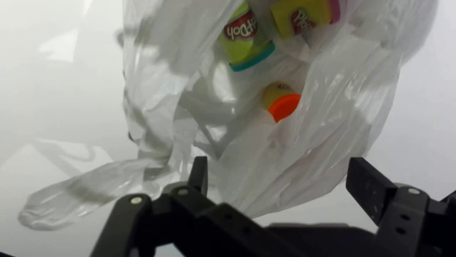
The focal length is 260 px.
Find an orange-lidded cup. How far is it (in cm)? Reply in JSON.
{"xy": [280, 98], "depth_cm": 28.1}
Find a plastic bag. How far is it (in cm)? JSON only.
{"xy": [195, 113], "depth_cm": 32.9}
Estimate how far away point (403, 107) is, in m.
0.372
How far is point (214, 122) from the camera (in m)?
0.339
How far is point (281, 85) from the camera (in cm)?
31.2
